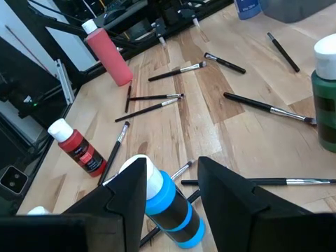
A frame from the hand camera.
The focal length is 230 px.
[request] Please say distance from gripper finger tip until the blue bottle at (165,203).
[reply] 2.8 inches
